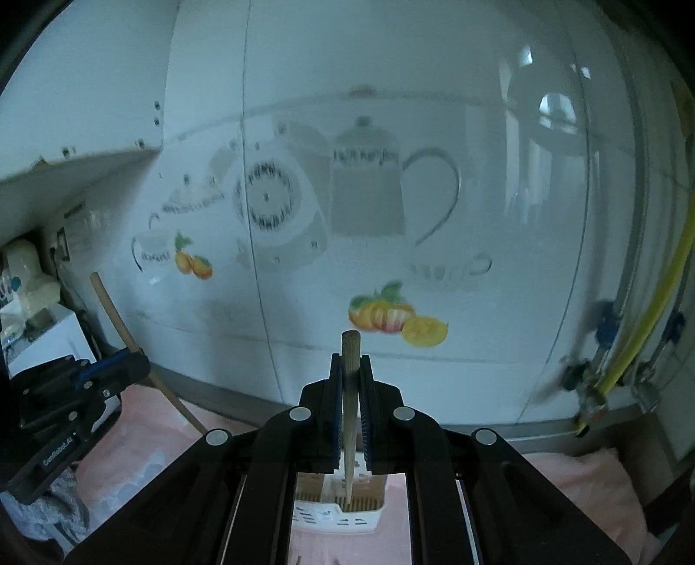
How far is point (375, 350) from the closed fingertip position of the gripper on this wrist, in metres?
0.153

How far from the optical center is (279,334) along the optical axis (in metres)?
0.298

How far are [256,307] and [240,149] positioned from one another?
0.558 feet

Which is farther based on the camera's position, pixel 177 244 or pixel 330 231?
pixel 177 244

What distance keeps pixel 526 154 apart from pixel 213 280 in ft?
1.137

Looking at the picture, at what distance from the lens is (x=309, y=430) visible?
0.244 ft

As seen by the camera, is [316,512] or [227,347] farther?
[227,347]

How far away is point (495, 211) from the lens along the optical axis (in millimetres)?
193

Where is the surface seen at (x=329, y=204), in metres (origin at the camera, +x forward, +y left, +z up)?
(0.224, 0.015, 0.080)

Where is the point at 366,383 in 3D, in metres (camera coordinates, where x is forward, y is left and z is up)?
(0.100, -0.008, -0.034)

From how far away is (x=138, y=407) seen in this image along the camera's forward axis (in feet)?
1.311

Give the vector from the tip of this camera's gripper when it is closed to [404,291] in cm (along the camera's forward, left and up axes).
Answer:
(11.4, -5.3, 4.0)

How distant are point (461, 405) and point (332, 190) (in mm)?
280

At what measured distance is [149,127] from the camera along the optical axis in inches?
7.83

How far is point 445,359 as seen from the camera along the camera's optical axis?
0.264 m

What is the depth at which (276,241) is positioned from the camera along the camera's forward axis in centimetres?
25.0

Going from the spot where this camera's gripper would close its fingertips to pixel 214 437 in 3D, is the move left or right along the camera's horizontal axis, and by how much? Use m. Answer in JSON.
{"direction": "left", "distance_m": 0.041}

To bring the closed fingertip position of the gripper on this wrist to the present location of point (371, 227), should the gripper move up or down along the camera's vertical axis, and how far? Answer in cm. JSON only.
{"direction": "up", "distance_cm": 9.5}

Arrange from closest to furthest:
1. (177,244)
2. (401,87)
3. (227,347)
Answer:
(401,87) < (177,244) < (227,347)

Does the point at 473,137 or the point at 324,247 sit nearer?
the point at 473,137

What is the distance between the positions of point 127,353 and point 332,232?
0.195 meters

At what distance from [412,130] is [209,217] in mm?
221

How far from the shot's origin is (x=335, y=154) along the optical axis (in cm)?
20.4

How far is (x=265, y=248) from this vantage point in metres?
0.256

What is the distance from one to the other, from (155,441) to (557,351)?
66.1cm

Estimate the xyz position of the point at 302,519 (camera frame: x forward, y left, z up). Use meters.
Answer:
(0.230, 0.051, -0.264)

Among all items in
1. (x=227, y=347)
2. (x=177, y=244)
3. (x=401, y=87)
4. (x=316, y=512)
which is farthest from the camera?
(x=227, y=347)
